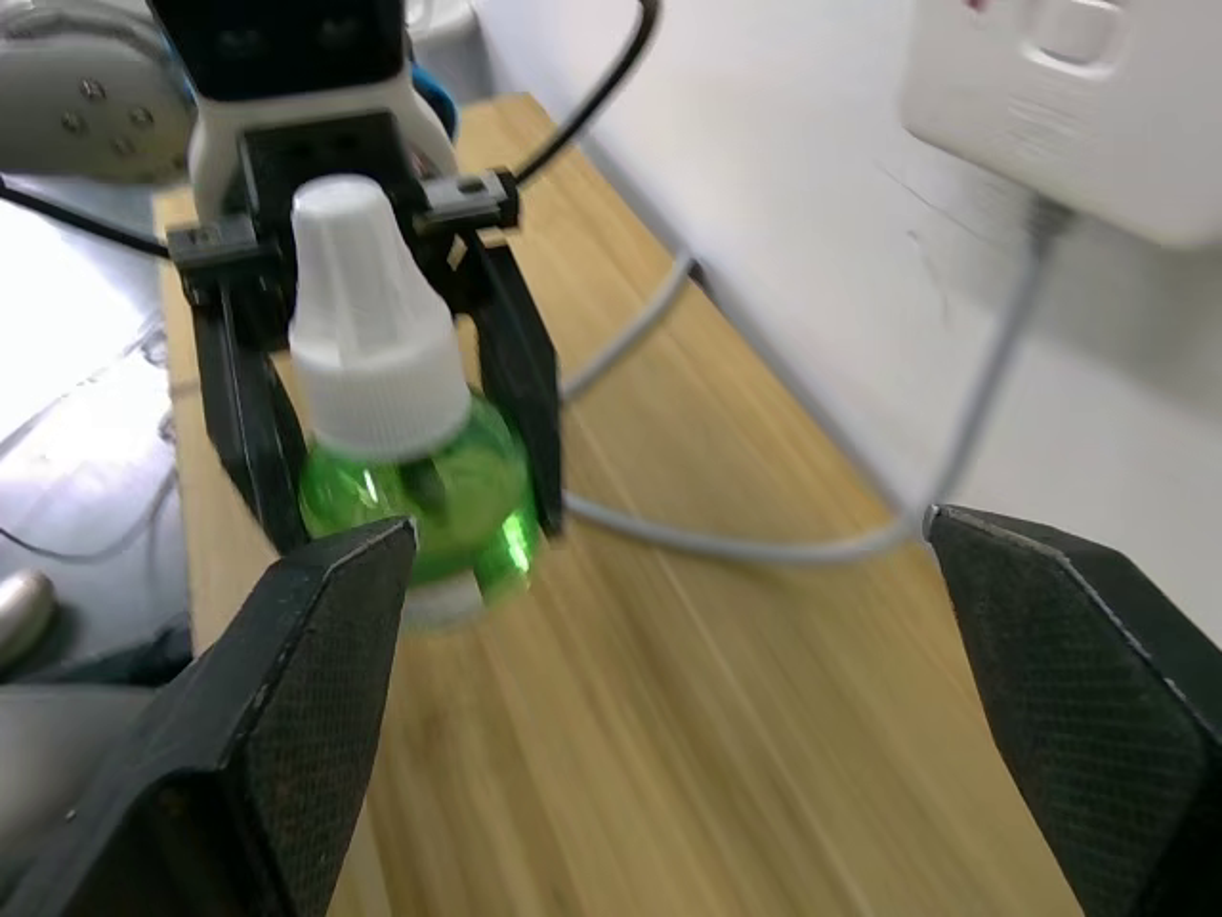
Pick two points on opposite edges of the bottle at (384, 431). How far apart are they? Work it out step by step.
Physical size ≈ 7.0 cm
Endpoints: (297, 273), (483, 610)
Size in the image = √((483 − 297)² + (610 − 273)²) = 385 px
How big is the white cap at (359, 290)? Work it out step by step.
Physical size ≈ 4.7 cm
Endpoints: (331, 178), (402, 460)
Size in the image = √((402 − 331)² + (460 − 178)²) = 291 px
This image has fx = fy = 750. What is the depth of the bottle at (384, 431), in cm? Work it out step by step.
Distance = focal length × physical size ÷ size in the image = 750 × 7.0 ÷ 385 = 13.6 cm
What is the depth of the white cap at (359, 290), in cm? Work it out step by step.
Distance = focal length × physical size ÷ size in the image = 750 × 4.7 ÷ 291 = 12.1 cm
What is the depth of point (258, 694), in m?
0.062
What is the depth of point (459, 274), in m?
0.181
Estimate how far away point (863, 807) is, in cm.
25.7
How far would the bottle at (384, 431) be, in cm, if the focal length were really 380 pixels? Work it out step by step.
Distance = focal length × physical size ÷ size in the image = 380 × 7.0 ÷ 385 = 6.9 cm
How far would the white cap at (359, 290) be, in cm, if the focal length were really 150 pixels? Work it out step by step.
Distance = focal length × physical size ÷ size in the image = 150 × 4.7 ÷ 291 = 2.4 cm
